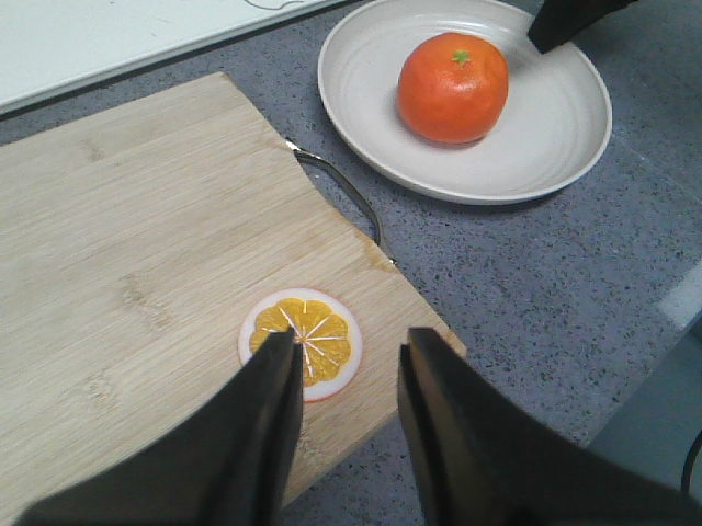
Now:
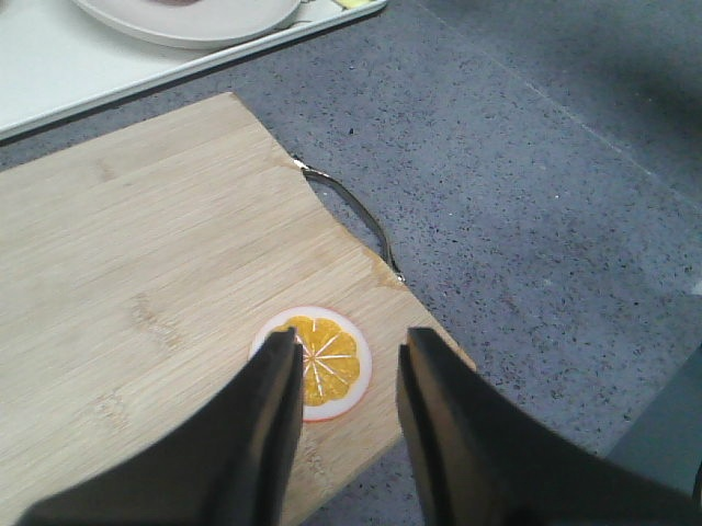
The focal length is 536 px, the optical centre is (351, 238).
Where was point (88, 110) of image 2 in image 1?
[77, 89]
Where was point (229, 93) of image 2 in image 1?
[221, 73]
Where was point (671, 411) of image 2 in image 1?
[660, 394]
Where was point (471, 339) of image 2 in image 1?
[462, 321]
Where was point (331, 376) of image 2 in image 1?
[322, 357]
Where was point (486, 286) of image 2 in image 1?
[478, 270]
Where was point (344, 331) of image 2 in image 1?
[335, 313]
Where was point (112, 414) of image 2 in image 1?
[101, 394]
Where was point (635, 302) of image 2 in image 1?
[626, 287]
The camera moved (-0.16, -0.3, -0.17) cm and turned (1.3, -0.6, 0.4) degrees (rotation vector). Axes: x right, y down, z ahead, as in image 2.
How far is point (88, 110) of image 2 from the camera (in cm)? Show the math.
Same point in image 1: (77, 89)
Lens distortion: small
With the camera's turn undone = (77, 89) rotated by (-1.3, 0.6, -0.4) degrees = (85, 105)
Shift in y = 105 − 110 = -5 px, too small to triangulate
Depth ≈ 35.2 cm
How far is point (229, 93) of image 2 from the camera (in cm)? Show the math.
Same point in image 1: (221, 73)
Lens distortion: small
With the camera's turn undone = (221, 73) rotated by (-1.3, 0.6, -0.4) degrees = (227, 87)
Shift in y = 87 − 93 = -6 px, too small to triangulate
Depth ≈ 36.1 cm
